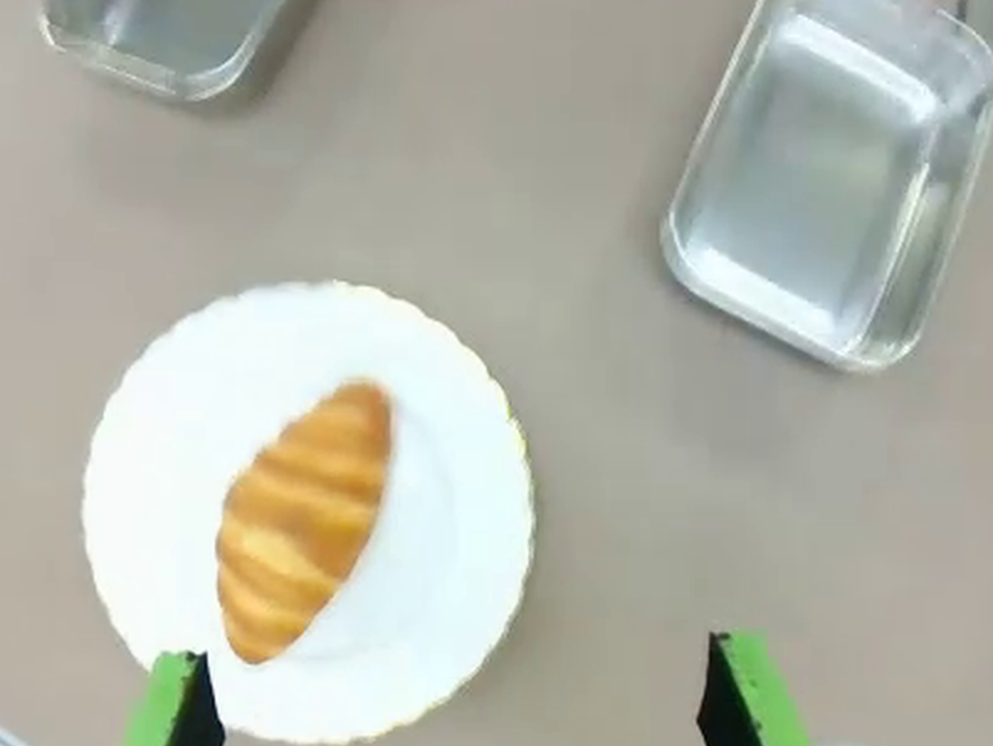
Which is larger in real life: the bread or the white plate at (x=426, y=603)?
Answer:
the white plate
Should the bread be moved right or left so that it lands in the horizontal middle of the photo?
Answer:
right
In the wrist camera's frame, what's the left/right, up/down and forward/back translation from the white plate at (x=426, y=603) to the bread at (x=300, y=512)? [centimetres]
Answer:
5.6 centimetres left; 4.7 centimetres up; 2.7 centimetres back
